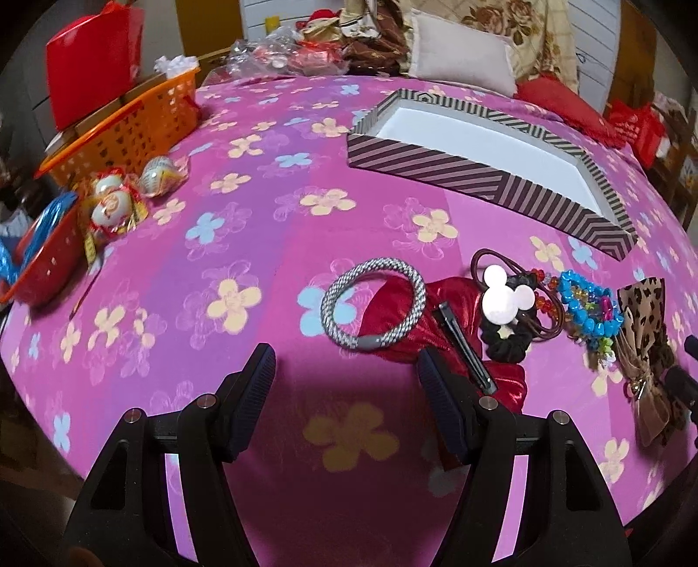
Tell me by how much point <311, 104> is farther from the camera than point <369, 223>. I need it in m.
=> 0.189 meters, approximately.
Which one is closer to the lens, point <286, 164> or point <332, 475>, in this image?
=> That's point <332, 475>.
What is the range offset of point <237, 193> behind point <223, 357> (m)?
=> 0.094 meters more distance.
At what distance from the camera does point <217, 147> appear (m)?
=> About 0.298 meters.
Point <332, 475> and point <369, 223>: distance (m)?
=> 0.171 meters
